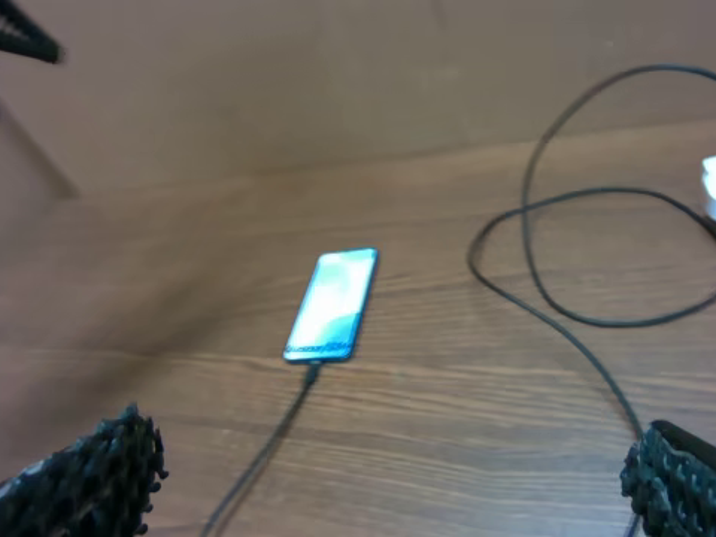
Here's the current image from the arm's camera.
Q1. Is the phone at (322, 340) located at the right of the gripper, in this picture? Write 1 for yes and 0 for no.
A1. 0

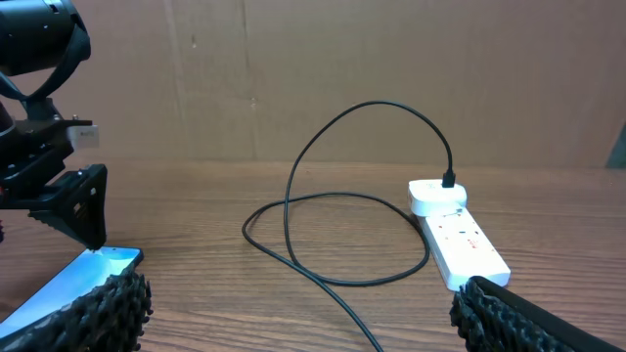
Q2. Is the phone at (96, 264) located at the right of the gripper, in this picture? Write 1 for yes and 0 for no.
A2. 0

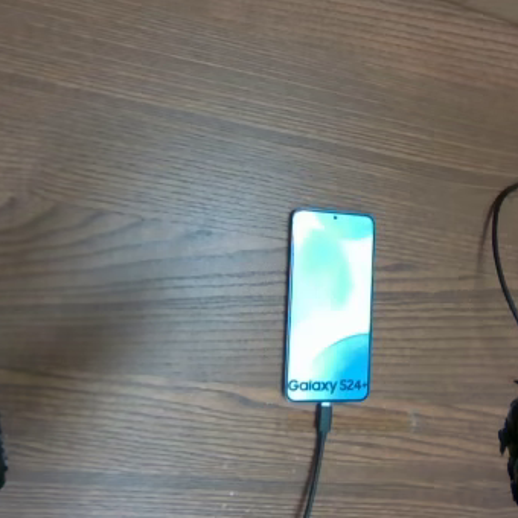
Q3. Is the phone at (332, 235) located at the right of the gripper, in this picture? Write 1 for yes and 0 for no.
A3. 1

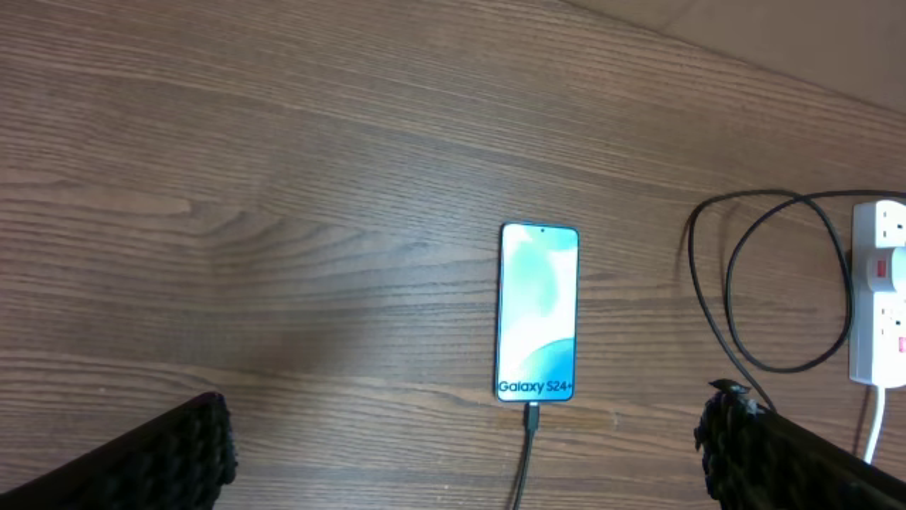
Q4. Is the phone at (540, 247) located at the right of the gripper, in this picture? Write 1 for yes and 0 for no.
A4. 1

